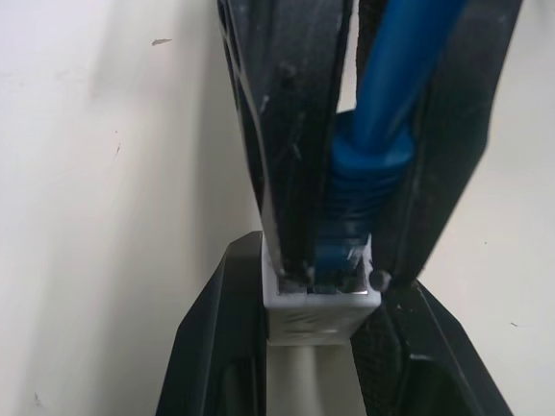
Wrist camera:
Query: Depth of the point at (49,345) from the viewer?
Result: Its depth is about 9.2 cm.
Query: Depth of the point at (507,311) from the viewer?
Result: Its depth is about 9.9 cm.
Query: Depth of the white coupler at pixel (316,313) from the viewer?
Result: Its depth is about 6.8 cm.
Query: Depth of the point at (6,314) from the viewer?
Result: Its depth is about 9.5 cm.
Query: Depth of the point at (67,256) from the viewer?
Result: Its depth is about 10.2 cm.
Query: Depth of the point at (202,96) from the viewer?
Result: Its depth is about 12.8 cm.
